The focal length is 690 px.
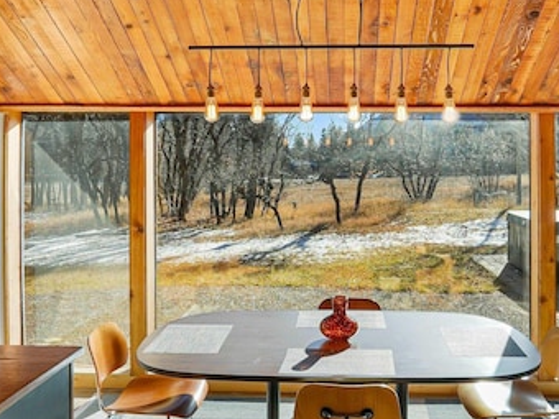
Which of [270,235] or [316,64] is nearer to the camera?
[316,64]

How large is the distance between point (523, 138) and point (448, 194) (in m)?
0.61

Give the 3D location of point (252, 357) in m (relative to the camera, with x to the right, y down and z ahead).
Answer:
(-0.11, 0.60, 2.78)

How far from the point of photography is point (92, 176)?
15.5 feet

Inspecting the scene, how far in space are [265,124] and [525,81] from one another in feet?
5.48

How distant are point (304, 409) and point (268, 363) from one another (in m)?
0.33

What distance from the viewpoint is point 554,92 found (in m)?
4.03

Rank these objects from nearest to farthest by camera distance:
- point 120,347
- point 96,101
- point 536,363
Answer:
point 536,363 < point 120,347 < point 96,101

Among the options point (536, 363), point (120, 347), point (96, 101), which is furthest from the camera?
point (96, 101)

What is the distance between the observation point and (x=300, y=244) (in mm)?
4680

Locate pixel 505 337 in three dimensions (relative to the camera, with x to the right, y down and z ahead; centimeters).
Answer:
(101, 57, 301)

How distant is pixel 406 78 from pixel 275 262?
1517 mm

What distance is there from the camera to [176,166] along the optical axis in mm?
4741

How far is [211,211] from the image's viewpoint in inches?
186

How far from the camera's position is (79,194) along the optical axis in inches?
186

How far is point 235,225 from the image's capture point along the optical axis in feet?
15.5

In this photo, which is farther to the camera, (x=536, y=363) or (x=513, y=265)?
(x=513, y=265)

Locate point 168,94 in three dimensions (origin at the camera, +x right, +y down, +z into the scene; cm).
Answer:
(-66, -68, 430)

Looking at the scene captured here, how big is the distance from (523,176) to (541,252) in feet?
1.67

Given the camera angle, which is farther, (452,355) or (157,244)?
(157,244)

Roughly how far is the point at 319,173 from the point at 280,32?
1.23m

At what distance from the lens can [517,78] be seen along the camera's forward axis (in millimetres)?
3900

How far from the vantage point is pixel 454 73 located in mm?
3899
